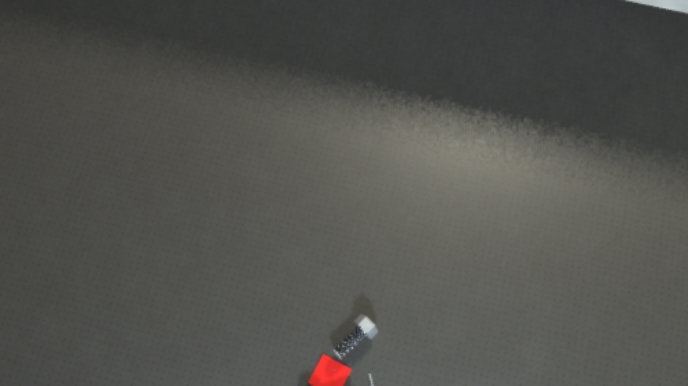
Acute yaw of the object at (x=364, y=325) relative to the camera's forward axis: 41°
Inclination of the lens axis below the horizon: 70°
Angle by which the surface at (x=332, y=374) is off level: 0°
